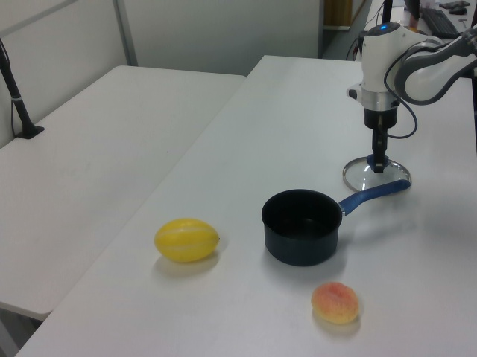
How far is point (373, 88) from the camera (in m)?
1.011
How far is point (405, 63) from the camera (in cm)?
90.3
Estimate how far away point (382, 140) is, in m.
1.079
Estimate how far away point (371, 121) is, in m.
1.069
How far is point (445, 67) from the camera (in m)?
0.858
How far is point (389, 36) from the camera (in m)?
0.939
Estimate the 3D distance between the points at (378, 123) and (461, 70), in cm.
23.7
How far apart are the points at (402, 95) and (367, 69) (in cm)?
11.2
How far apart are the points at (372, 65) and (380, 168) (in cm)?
26.6
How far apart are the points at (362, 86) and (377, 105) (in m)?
0.057
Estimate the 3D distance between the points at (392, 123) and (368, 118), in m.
0.056
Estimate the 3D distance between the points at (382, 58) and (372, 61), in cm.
2.3
